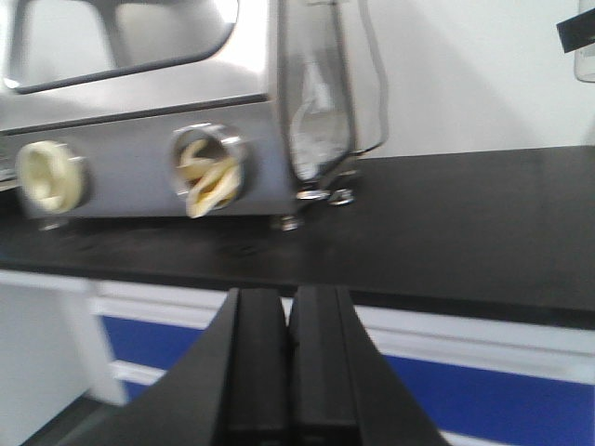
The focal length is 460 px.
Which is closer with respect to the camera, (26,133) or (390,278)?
(390,278)

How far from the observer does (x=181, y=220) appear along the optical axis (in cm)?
95.1

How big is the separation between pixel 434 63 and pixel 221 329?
1.13 metres

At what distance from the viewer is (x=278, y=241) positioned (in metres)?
0.76

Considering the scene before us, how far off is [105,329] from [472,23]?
3.289 ft

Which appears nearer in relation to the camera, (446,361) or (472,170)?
(446,361)

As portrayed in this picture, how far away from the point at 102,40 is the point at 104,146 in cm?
56.1

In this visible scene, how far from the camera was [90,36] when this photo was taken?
1286 millimetres

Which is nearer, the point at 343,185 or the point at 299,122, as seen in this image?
the point at 299,122

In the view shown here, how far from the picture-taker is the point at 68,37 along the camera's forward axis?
1.17 m

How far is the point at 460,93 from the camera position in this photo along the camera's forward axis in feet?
3.64

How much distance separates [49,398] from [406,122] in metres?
1.33

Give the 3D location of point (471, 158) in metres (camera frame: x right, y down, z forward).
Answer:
(0.414, -0.100, 1.045)

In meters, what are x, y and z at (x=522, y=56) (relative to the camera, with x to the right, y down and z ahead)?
(0.519, -0.325, 1.028)

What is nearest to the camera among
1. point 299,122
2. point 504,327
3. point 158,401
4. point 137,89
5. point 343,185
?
point 158,401

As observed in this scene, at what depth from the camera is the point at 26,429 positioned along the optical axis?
1.36m

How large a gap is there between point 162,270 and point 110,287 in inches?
5.22

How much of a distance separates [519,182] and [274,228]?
443mm

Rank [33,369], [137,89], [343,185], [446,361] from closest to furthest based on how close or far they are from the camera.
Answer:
[446,361] → [137,89] → [343,185] → [33,369]

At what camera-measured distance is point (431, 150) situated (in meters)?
1.18

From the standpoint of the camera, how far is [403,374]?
1.844 ft

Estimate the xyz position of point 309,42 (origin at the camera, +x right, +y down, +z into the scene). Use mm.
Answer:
(43, -325, 935)

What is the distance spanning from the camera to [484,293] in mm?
508
